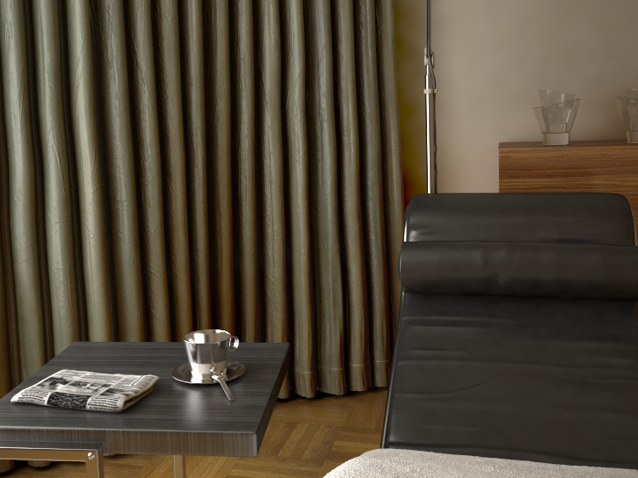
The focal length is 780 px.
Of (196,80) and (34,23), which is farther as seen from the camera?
(196,80)

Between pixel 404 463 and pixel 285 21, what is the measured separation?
1771 mm

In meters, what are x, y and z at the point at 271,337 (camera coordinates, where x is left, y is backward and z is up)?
(0.17, -2.80, -0.35)

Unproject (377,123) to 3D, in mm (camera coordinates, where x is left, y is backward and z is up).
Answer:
(-212, -2809, 420)

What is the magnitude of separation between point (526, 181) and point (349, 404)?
99cm

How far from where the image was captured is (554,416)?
1709 mm

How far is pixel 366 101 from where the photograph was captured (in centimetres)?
280

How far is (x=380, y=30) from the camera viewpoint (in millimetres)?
2815

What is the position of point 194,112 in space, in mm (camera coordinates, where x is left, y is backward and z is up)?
(402, -2469, 410)

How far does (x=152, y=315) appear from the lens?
246cm

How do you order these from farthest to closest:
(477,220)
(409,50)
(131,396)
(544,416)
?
(409,50) > (477,220) > (544,416) > (131,396)

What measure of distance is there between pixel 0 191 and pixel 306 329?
1.15 m

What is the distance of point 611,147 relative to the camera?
251cm

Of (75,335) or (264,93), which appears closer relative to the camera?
(75,335)

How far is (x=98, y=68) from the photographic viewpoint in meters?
2.30

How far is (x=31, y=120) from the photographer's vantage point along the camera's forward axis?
2.24 m

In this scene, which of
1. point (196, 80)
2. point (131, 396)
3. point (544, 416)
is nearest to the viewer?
point (131, 396)

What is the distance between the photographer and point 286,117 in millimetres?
2700

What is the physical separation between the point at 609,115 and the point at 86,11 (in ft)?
6.25

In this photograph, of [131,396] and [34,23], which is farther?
[34,23]

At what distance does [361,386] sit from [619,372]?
4.08 feet

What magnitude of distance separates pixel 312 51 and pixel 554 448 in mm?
1590

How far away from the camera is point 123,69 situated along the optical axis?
228cm
